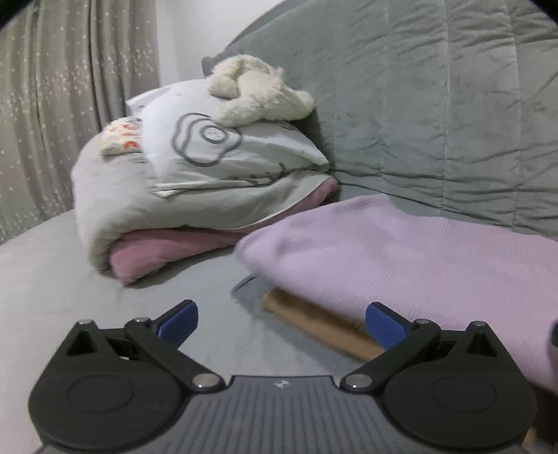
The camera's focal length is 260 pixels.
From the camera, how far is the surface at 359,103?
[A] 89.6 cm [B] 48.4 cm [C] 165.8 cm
[B]
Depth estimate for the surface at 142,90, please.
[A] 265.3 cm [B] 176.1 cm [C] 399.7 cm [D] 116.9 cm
[B]
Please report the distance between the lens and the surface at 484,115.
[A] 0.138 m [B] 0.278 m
[B]
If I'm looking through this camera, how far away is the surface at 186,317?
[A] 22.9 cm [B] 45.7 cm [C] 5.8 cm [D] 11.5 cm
[D]
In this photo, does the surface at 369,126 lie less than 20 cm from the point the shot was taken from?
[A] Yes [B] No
[B]
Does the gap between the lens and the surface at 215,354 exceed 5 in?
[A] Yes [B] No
[A]
